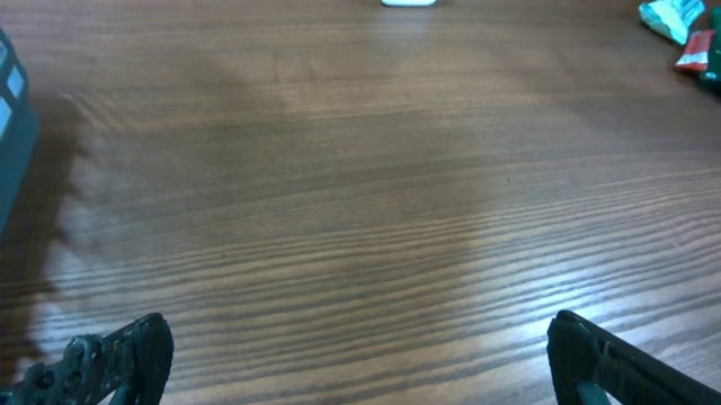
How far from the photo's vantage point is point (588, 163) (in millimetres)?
376

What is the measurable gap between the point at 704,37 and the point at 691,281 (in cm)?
44.2

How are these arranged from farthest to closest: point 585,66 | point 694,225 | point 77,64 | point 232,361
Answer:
point 585,66 → point 694,225 → point 77,64 → point 232,361

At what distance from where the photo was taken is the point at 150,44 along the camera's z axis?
14.08 inches

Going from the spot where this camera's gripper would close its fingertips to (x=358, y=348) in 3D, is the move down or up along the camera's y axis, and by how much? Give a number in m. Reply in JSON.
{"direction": "down", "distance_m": 0.061}

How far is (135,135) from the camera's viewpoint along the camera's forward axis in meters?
0.30

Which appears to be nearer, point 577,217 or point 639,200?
point 577,217

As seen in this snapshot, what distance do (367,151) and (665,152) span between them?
1.139 ft

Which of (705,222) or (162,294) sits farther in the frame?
(705,222)

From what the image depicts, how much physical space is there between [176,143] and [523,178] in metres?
0.31

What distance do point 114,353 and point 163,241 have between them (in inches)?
7.89

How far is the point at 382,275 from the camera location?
0.884ft

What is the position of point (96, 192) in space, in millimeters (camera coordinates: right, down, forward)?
(-194, -8, 264)

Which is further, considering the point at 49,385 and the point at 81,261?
the point at 81,261

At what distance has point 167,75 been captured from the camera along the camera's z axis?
13.32 inches

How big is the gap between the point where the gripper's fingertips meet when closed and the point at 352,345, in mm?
156

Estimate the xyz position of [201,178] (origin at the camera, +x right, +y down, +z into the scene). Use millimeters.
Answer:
(-126, -20, 286)

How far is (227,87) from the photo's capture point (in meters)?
0.34

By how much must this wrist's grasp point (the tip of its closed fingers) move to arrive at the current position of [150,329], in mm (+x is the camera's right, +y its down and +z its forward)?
(-48, -4, -10)

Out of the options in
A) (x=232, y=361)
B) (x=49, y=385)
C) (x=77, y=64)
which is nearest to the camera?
(x=49, y=385)

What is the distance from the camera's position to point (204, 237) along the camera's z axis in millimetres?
260

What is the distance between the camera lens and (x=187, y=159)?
29.3cm

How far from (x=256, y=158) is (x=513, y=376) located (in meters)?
0.25

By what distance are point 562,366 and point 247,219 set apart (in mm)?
232

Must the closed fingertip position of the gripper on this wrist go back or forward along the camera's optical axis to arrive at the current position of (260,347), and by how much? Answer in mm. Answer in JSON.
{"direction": "forward", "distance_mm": 134}

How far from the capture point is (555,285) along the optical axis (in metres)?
0.29

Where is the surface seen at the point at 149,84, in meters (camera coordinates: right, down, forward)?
(-0.193, -0.108, 0.328)
